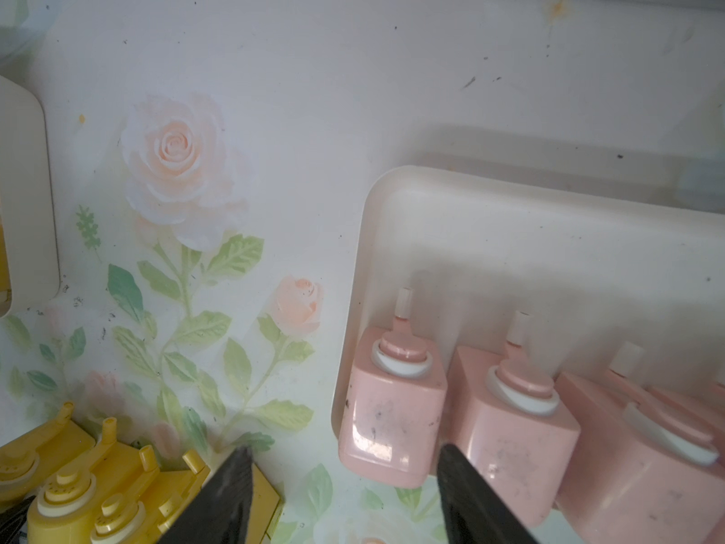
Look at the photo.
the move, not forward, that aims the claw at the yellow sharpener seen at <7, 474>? Left: 27.9 centimeters; down: 15.3 centimeters.
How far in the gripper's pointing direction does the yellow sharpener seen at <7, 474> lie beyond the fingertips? About 9.3 centimeters.
